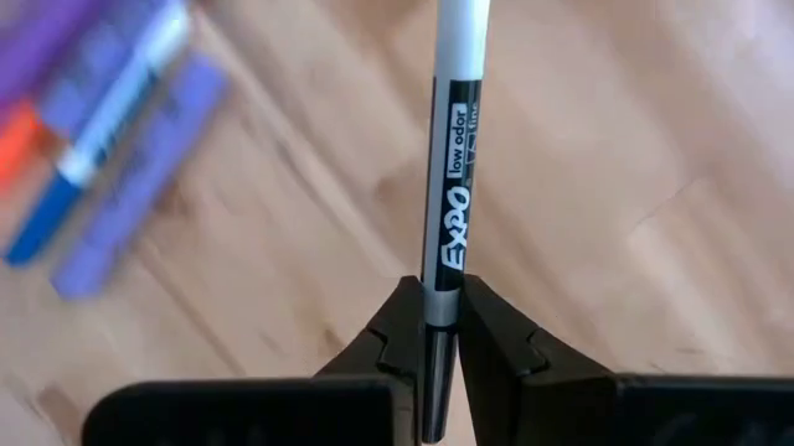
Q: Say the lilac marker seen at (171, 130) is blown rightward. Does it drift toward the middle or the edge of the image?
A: the middle
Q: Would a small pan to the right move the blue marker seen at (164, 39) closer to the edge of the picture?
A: yes
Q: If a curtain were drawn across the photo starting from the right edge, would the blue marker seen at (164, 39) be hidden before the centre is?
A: no
